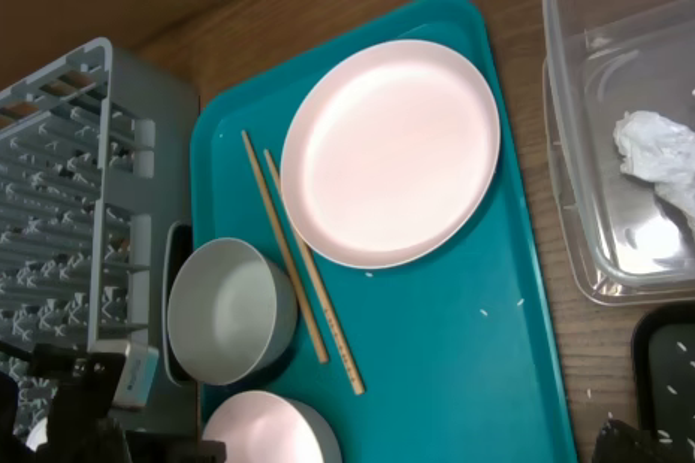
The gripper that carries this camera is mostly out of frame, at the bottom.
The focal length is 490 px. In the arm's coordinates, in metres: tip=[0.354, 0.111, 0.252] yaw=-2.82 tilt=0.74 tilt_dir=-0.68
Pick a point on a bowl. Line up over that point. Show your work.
Bowl: at (230, 312)
Spot straight below the gripper: (531, 380)
Gap right in the image ≈ -0.261 m
Gap up in the image ≈ 0.054 m
Image right, in the arm's axes = (cos(yaw), sin(yaw)) = (cos(-2.82), sin(-2.82)) = (-0.949, -0.316)
Image up, in the arm's axes = (-sin(yaw), cos(yaw)) = (0.316, -0.949)
Move = gap right · image right + gap up · image up = -0.261 · (-0.949, -0.316) + 0.054 · (0.316, -0.949) = (0.265, 0.031) m
Goal = tip + move = (0.354, 0.111) + (0.265, 0.031) = (0.619, 0.142) m
Distance to move = √(0.265² + 0.031²) = 0.267 m
Lined up before moving (within 0.02 m)? 0.267 ≥ 0.02, so no
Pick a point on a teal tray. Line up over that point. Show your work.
Teal tray: at (453, 432)
Spot straight below the gripper: (531, 380)
Gap right in the image ≈ -0.054 m
Gap up in the image ≈ -0.037 m
Image right, in the arm's axes = (cos(yaw), sin(yaw)) = (cos(-2.82), sin(-2.82)) = (-0.949, -0.316)
Image up, in the arm's axes = (-sin(yaw), cos(yaw)) = (0.316, -0.949)
Move = gap right · image right + gap up · image up = -0.054 · (-0.949, -0.316) + (-0.037) · (0.316, -0.949) = (0.040, 0.052) m
Goal = tip + move = (0.354, 0.111) + (0.040, 0.052) = (0.394, 0.163) m
Distance to move = √(0.040² + 0.052²) = 0.066 m
Lined up before moving (within 0.02 m)? 0.066 ≥ 0.02, so no
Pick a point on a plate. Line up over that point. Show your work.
Plate: at (393, 139)
Spot straight below the gripper: (531, 380)
Gap right in the image ≈ -0.096 m
Gap up in the image ≈ 0.189 m
Image right, in the arm's axes = (cos(yaw), sin(yaw)) = (cos(-2.82), sin(-2.82)) = (-0.949, -0.316)
Image up, in the arm's axes = (-sin(yaw), cos(yaw)) = (0.316, -0.949)
Move = gap right · image right + gap up · image up = -0.096 · (-0.949, -0.316) + 0.189 · (0.316, -0.949) = (0.151, -0.149) m
Goal = tip + move = (0.354, 0.111) + (0.151, -0.149) = (0.505, -0.038) m
Distance to move = √(0.151² + (-0.149)²) = 0.212 m
Lined up before moving (within 0.02 m)? 0.212 ≥ 0.02, so no
